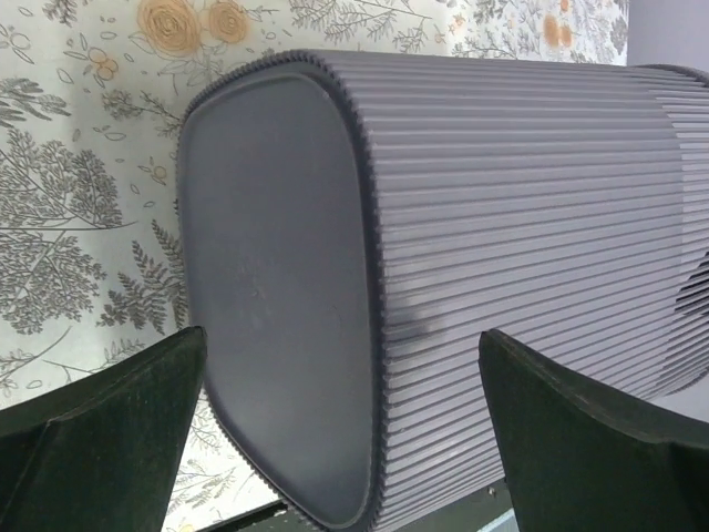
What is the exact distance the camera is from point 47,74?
257 millimetres

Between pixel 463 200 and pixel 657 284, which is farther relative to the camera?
pixel 657 284

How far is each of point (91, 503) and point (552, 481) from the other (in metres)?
0.087

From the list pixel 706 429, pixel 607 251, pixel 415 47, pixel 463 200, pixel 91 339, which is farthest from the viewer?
pixel 415 47

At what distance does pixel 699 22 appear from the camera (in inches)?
29.29

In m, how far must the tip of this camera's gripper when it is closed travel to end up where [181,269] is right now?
0.195

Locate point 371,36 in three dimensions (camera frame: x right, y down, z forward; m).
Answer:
(0.015, -0.197, 0.409)

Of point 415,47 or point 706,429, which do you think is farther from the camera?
point 415,47

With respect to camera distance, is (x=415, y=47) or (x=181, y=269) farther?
(x=415, y=47)

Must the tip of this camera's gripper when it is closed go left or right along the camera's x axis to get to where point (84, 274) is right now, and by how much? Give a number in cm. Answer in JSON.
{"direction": "left", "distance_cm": 15.3}

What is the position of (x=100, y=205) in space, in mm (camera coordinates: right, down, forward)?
(-149, -35, 277)

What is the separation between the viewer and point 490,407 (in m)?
0.136

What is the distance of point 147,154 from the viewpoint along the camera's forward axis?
29.3 cm

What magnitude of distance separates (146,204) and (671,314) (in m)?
0.311

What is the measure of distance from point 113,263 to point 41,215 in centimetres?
4.5

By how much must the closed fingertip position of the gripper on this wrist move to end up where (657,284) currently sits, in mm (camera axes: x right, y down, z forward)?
(162, -11, 100)

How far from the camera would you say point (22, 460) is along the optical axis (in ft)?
0.209

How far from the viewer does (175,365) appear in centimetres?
12.0

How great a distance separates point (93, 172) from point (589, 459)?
28.6 cm

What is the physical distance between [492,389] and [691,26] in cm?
89.1

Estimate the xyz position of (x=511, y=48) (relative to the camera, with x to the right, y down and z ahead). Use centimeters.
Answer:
(18.0, -25.0, 54.8)

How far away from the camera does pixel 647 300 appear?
9.66 inches

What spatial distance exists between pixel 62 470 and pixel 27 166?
23.8 centimetres

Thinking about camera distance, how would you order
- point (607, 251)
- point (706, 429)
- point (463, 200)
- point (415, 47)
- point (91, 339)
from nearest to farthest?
point (706, 429)
point (463, 200)
point (607, 251)
point (91, 339)
point (415, 47)

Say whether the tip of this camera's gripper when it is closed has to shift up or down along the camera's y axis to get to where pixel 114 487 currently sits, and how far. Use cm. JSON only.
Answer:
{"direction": "down", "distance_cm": 2.2}

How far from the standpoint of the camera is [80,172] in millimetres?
269

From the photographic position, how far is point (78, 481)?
0.077 meters
